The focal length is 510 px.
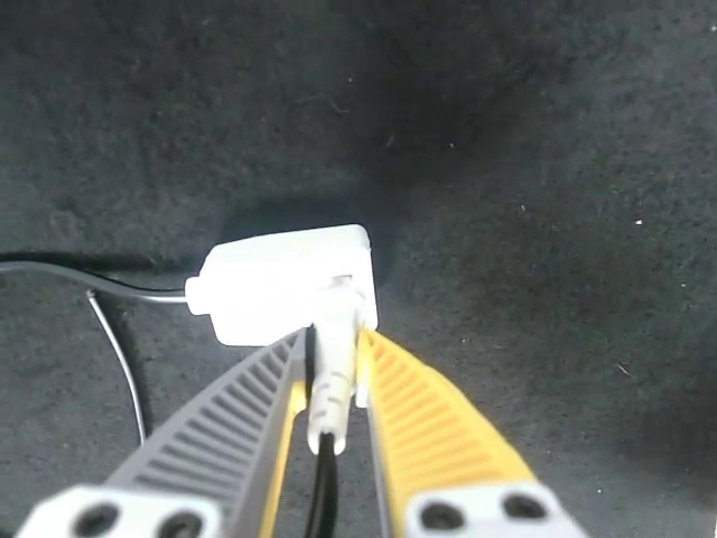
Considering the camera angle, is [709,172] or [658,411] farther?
[658,411]

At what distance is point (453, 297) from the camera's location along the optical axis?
168 millimetres

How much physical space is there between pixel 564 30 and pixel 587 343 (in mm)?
101

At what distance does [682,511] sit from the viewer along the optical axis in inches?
8.29

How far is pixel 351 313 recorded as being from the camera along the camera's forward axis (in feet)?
0.435

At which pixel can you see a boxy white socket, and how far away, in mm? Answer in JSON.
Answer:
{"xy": [280, 294], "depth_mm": 148}

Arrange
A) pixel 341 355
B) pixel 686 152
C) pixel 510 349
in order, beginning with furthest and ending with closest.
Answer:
pixel 510 349, pixel 686 152, pixel 341 355

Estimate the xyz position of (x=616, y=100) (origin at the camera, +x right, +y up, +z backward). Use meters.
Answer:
(0.074, 0.045, -0.141)

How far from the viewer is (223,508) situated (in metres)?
0.075

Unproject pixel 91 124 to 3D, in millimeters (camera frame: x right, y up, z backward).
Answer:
(-72, 39, -145)

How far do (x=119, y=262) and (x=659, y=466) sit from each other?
21.4cm

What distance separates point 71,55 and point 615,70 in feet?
0.480

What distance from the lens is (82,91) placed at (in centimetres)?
14.1

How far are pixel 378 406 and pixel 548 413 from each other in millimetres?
112

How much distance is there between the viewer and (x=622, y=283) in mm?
165

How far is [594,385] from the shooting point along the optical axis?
0.600 feet

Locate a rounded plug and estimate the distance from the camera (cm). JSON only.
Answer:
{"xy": [327, 387], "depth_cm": 11.8}

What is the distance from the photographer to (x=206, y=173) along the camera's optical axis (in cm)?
15.1

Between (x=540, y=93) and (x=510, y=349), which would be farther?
(x=510, y=349)
